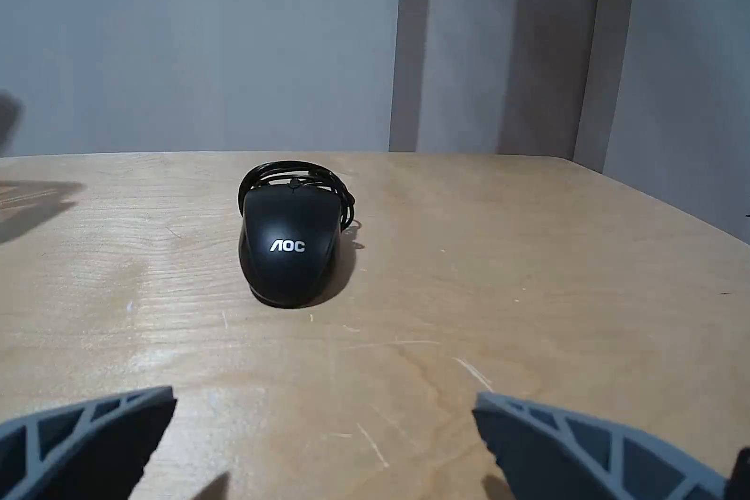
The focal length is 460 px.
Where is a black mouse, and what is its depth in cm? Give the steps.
Position in the image: (298, 206)
Edge pixels: (240, 234), (341, 234)
Span in pixels = 341 − 240 = 101 px
Actual span ≈ 5.3 cm
Distance = focal length × actual span ÷ span in pixels = 460 × 5.3 ÷ 101 = 24.1 cm
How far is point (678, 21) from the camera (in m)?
1.348
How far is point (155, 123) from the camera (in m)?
1.443
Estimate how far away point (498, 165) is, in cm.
54.3
